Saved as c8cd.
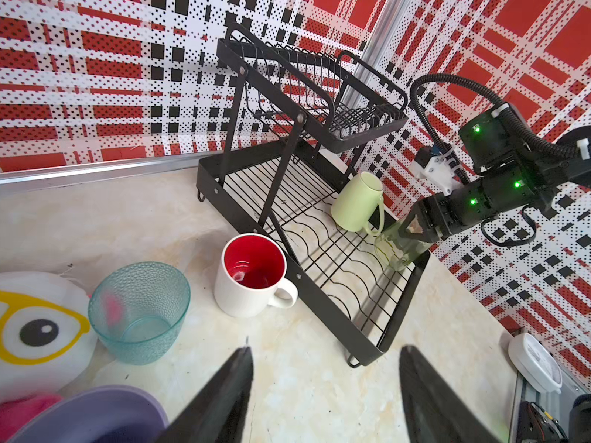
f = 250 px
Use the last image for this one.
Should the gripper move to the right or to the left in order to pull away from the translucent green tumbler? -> left
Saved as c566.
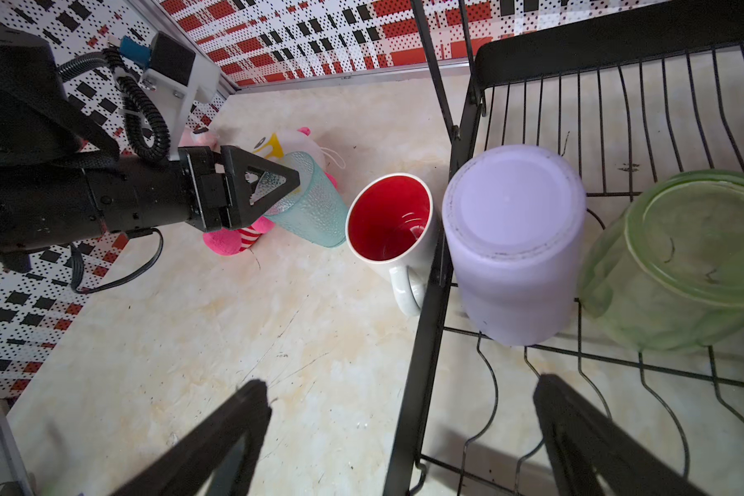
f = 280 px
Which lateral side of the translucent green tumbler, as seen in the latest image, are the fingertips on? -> left
